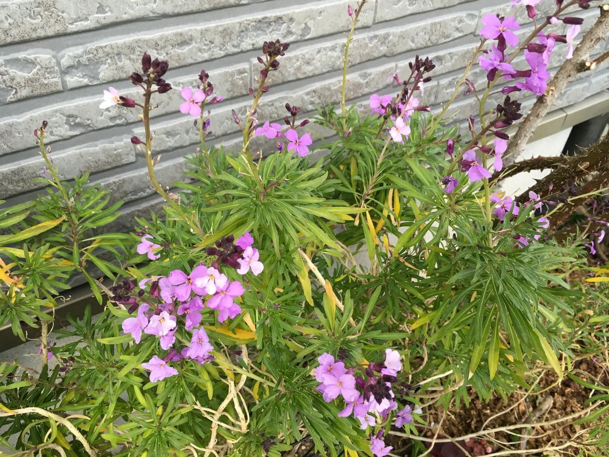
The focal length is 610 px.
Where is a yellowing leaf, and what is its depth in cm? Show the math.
Position in the image: (232, 332)
Opposite edges: (203, 326), (255, 337)
Span in the image = √((255 − 203)² + (337 − 326)²) = 53 px
Physical span ≈ 3.3 cm
Distance from the camera = focal length × physical span / span in the image = 610 × 3.3 / 53 = 38.0 cm
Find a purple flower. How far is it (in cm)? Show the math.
Position in the image: (536, 74)
Opposite edges: (535, 94), (536, 52)
Span in the image = √((536 − 535)² + (94 − 52)²) = 42 px
Physical span ≈ 2.2 cm
Distance from the camera = focal length × physical span / span in the image = 610 × 2.2 / 42 = 32.0 cm
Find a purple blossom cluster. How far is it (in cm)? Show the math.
Position in the image: (186, 301)
Opposite edges: (136, 342), (253, 241)
Span in the image = √((253 − 136)² + (342 − 241)²) = 155 px
Physical span ≈ 8.0 cm
Distance from the camera = focal length × physical span / span in the image = 610 × 8.0 / 155 = 31.5 cm
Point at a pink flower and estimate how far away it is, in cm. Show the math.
Position in the image: (226, 300)
Opposite edges: (218, 320), (237, 281)
Span in the image = √((237 − 218)² + (320 − 281)²) = 43 px
Physical span ≈ 2.2 cm
Distance from the camera = focal length × physical span / span in the image = 610 × 2.2 / 43 = 31.2 cm
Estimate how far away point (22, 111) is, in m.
0.397
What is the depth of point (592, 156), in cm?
44.4
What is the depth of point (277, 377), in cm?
36.6
